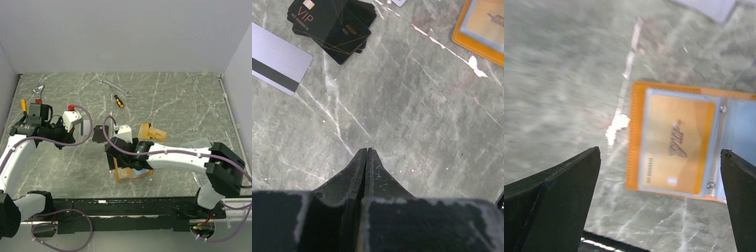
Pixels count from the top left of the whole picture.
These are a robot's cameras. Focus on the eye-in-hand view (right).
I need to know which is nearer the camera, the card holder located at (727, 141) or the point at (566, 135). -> the card holder located at (727, 141)
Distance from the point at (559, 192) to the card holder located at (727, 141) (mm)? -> 142 millimeters
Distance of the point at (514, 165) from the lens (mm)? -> 254 millimeters
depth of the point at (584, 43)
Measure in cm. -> 20.4 centimeters
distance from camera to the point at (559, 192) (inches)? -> 3.9 inches
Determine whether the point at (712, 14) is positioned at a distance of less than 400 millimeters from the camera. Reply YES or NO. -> YES
